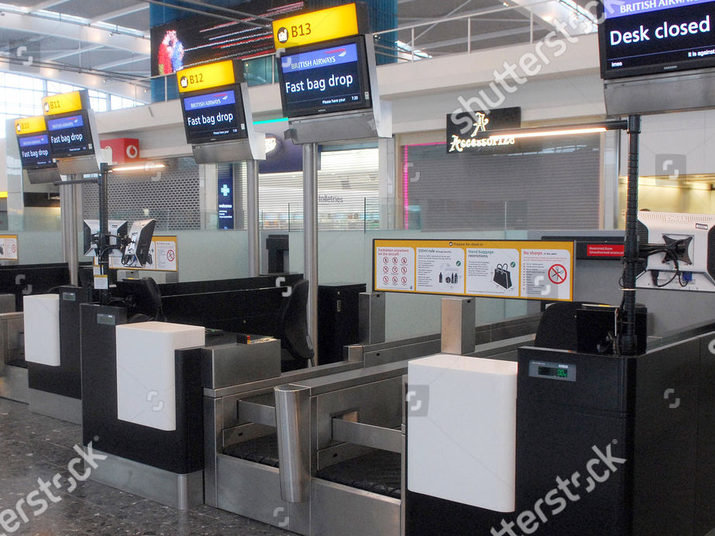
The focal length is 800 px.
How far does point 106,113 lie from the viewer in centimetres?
1537

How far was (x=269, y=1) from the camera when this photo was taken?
14650 millimetres

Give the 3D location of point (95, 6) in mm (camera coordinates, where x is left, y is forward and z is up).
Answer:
(6479, 19317, 6473)

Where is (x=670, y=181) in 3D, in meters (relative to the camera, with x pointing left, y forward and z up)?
(-4.31, 11.51, 1.19)

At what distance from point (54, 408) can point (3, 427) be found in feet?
1.30

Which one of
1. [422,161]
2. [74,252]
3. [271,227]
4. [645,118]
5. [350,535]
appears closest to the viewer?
[350,535]

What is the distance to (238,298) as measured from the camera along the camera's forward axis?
6.13 m

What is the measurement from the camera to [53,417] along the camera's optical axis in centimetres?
571

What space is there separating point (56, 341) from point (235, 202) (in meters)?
8.69

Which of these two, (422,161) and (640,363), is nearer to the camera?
(640,363)

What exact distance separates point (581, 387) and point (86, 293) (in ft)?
10.6

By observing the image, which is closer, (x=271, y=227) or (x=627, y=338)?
(x=627, y=338)

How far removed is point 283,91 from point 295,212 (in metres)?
3.89

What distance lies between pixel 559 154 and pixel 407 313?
507cm

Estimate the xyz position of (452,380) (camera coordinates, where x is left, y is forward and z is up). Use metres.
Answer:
(-0.35, 2.97, -0.42)

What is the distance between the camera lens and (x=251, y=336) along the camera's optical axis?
4.39 meters

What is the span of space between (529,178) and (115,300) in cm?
814

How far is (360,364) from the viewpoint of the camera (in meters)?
4.50

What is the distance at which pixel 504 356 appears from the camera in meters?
4.09

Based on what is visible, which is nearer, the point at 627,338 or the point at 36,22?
the point at 627,338

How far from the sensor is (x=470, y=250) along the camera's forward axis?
4427mm

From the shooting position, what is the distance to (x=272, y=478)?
369cm

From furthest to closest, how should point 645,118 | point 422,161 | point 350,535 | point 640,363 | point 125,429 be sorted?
point 422,161, point 645,118, point 125,429, point 350,535, point 640,363
